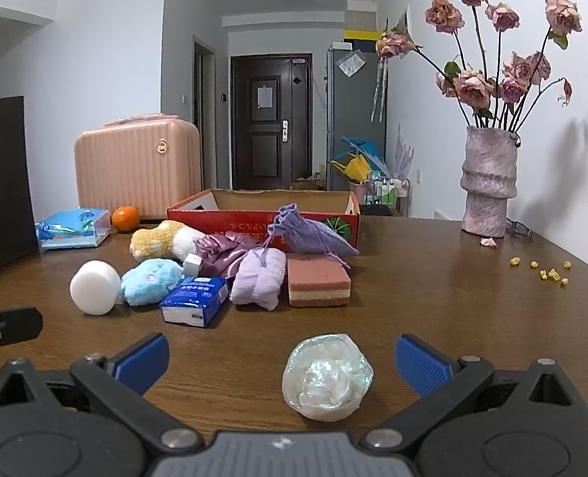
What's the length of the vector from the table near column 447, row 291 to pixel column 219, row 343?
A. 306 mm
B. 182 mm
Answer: A. 306 mm
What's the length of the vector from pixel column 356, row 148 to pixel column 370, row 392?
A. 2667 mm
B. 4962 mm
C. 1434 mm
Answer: A. 2667 mm
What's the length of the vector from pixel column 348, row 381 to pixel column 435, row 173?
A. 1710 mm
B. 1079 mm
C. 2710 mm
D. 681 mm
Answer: A. 1710 mm
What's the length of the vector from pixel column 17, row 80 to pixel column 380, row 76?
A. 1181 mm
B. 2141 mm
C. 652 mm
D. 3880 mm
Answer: D. 3880 mm
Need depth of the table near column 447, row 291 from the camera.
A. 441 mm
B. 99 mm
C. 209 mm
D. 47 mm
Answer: A. 441 mm
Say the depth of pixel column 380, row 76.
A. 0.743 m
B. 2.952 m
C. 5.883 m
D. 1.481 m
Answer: B. 2.952 m
